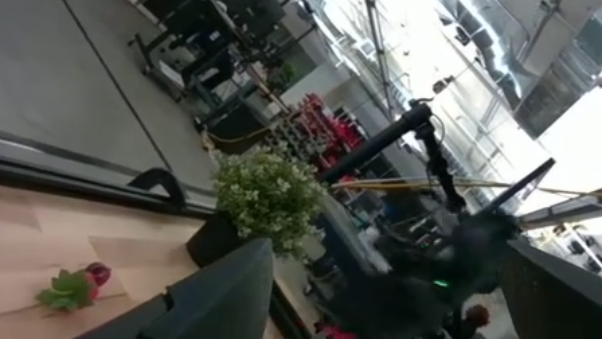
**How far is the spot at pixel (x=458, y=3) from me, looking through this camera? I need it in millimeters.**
4073

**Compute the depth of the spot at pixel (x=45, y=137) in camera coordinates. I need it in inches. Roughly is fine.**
95

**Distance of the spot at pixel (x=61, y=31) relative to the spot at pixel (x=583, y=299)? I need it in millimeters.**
4065

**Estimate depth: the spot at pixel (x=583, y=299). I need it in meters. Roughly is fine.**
0.07

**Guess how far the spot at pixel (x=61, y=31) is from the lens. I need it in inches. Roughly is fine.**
139

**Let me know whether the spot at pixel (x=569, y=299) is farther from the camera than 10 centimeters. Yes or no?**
no

